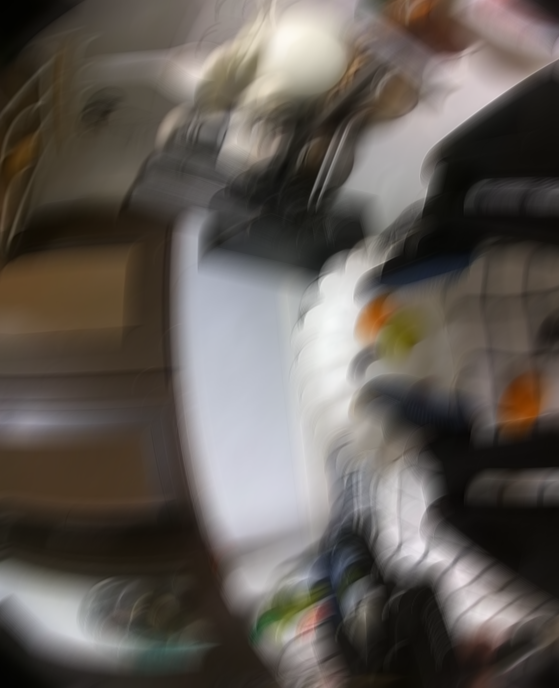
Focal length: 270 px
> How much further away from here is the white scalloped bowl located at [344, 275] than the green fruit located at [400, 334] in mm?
77mm.
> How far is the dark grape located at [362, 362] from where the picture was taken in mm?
375mm.
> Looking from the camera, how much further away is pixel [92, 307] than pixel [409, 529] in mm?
75mm.
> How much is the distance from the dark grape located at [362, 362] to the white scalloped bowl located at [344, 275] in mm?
128mm.
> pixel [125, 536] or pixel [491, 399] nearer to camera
Pixel [491, 399].
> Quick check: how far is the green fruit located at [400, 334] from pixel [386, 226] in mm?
171mm.
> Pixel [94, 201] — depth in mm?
365mm.
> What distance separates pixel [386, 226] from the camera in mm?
349mm.
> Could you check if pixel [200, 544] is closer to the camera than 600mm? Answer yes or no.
Yes.
